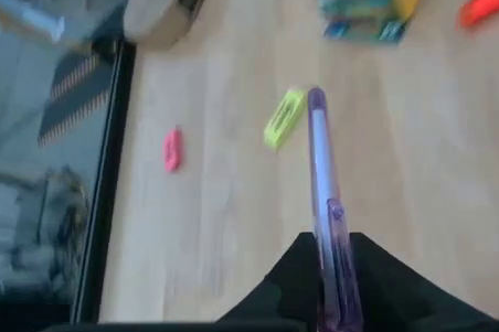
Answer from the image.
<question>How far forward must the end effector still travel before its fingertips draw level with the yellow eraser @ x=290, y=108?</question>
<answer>roughly 20 centimetres</answer>
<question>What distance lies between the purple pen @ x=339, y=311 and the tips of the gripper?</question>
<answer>roughly 3 centimetres</answer>
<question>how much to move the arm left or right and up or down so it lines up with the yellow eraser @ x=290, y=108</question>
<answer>left by 2 centimetres; up by 2 centimetres</answer>
